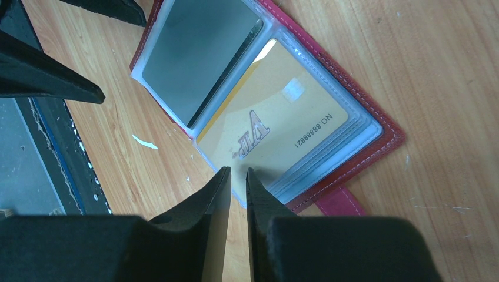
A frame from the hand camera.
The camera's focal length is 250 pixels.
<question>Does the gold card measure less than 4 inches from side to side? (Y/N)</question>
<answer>Y</answer>
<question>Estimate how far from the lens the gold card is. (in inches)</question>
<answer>5.2</answer>
